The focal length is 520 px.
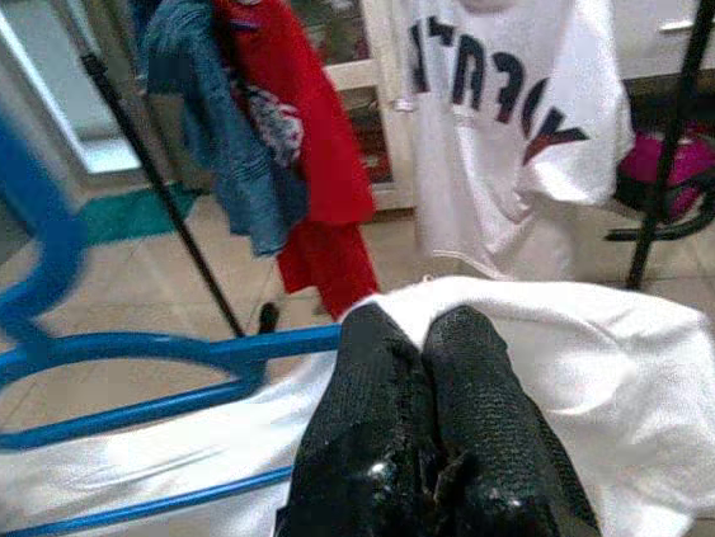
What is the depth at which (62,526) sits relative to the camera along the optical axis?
233mm

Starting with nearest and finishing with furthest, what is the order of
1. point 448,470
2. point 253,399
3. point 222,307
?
point 448,470 → point 253,399 → point 222,307

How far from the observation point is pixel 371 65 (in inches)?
46.91

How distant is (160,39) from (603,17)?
0.508m

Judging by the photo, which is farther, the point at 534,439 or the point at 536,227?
the point at 536,227

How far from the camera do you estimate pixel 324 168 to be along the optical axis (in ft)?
2.231

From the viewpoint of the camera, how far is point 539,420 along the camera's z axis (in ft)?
0.219

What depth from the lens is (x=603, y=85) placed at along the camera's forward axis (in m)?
0.589

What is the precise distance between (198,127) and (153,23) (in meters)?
0.137

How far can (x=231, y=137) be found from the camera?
2.141 ft

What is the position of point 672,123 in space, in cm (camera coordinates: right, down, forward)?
(49.5, -22.7, 78.9)

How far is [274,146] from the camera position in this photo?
0.703 meters

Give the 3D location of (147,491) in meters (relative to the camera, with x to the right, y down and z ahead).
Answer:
(-0.099, 0.106, 0.241)

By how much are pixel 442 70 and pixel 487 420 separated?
78.1cm

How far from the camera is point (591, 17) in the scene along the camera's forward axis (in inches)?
21.89

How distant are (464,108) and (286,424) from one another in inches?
26.74

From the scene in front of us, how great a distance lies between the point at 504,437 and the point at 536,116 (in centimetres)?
68.3

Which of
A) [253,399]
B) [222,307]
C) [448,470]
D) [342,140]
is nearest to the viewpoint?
[448,470]

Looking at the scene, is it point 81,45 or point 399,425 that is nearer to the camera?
point 399,425

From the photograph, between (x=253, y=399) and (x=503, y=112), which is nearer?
(x=253, y=399)

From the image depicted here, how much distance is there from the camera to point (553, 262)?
81.9cm

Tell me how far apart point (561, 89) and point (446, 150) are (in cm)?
24.3

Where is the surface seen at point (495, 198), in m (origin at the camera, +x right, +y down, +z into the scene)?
(0.226, -0.113, 0.830)
